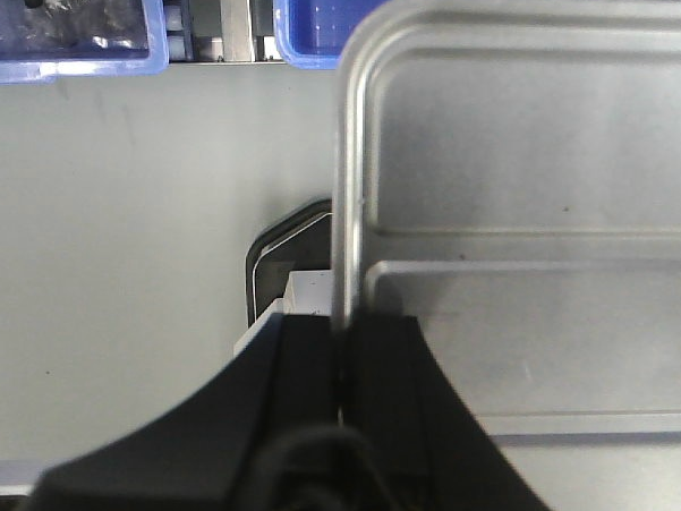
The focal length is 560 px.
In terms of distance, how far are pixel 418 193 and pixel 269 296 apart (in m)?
0.861

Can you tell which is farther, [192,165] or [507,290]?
[192,165]

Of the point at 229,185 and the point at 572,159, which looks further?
the point at 229,185

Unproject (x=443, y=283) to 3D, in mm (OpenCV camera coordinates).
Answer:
(22, 6, 122)

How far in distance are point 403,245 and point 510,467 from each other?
2.14 inches

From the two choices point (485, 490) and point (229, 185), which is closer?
point (485, 490)

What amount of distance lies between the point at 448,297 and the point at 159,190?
3.020 feet

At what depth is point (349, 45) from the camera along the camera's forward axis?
0.116 metres

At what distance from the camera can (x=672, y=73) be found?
11.6 centimetres

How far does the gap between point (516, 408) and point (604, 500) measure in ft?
0.165

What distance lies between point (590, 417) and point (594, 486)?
3.0 cm

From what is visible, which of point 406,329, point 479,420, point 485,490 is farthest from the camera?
point 479,420

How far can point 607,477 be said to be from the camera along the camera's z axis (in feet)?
0.516

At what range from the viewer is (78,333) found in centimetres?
100.9

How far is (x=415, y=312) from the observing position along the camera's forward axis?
4.80 inches

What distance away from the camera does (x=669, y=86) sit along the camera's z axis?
116 millimetres

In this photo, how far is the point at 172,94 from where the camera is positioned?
92.5cm

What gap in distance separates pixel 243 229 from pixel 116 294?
0.819 ft

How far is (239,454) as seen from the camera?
0.069m

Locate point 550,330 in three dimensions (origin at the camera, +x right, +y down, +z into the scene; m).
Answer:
(0.045, 0.016, 0.124)

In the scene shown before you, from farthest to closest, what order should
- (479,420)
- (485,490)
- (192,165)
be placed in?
1. (192,165)
2. (479,420)
3. (485,490)

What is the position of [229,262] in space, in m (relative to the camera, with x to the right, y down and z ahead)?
(-0.207, 0.012, 1.045)

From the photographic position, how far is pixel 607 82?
0.371 feet
